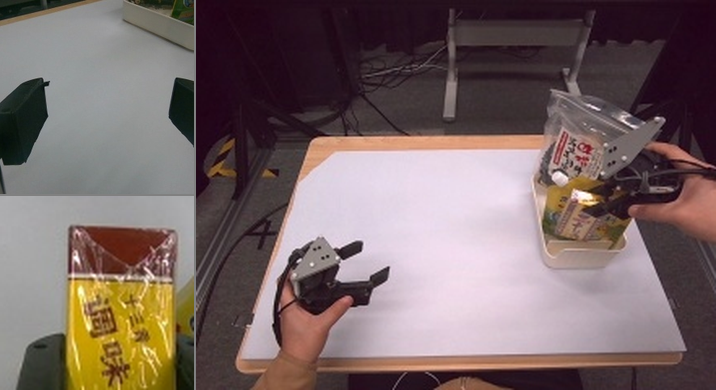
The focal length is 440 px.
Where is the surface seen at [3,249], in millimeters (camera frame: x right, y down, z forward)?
(-71, -32, 328)

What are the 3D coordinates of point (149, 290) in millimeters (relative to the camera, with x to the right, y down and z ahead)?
(11, 0, 95)

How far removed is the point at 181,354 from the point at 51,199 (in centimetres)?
27.5

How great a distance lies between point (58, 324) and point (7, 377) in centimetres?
5.4

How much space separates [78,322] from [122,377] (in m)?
0.015

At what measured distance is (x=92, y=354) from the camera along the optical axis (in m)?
0.092

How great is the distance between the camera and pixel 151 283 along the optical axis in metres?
0.095

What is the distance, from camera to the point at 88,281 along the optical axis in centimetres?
9.5

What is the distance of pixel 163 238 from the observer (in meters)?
0.097

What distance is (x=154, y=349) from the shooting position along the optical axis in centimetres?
9.3

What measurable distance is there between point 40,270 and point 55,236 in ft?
0.098

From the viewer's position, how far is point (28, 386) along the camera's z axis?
0.259 feet

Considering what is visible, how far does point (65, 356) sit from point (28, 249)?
0.248m

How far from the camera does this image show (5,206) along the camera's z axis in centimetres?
33.7

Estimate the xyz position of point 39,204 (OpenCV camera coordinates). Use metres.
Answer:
(-0.046, -0.067, 0.344)

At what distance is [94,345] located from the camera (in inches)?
3.64

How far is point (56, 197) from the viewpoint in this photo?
35.0 cm
